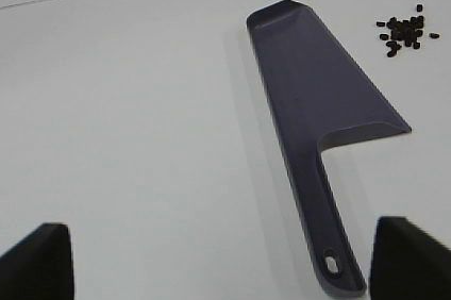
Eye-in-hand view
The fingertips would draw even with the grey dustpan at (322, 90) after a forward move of 35.9 centimetres.
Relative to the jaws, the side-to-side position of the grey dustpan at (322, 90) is 10.1 centimetres to the right.
